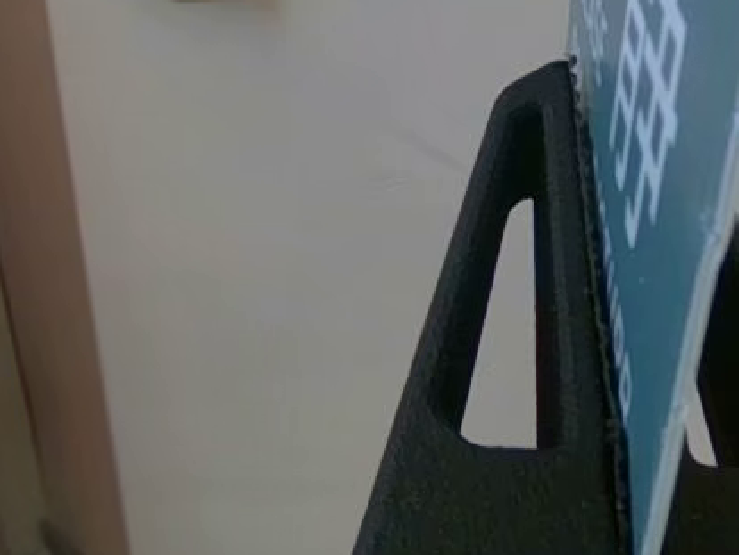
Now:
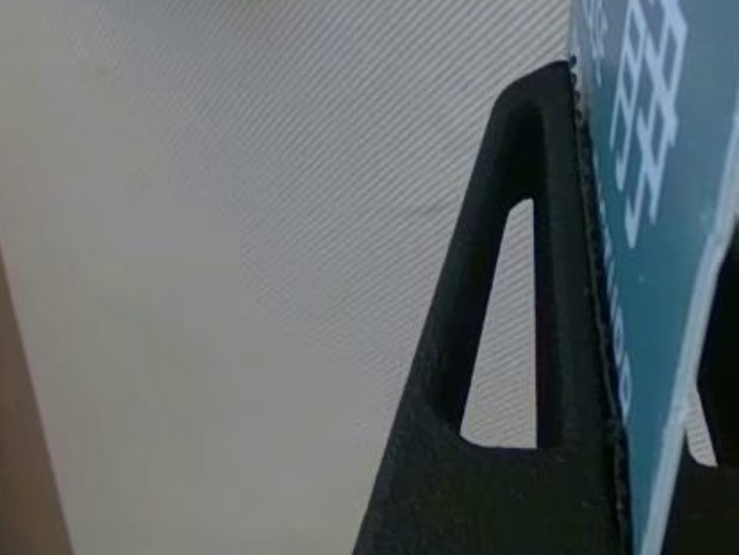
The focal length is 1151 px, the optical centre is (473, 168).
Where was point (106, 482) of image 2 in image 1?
[150, 418]
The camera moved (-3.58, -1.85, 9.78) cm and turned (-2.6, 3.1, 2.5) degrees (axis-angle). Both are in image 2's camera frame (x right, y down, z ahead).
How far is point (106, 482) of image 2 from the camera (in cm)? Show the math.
In image 1: (150, 418)
Lens distortion: small
Without the rotation = (150, 418) rotated by (2.6, -3.1, -2.5) degrees = (95, 383)
Disparity in y = 383 − 482 = -99 px
Pixels from centre = 383 − 168 = 215 px
Depth = (focal length × move down − pixels from centre × move ahead) / disparity = (1151 × (-1.85) − 215 × 9.78) / (-99) = (-2129.35 − 2102.7) / (-99) = -4232.05 / (-99) = 42.7 cm
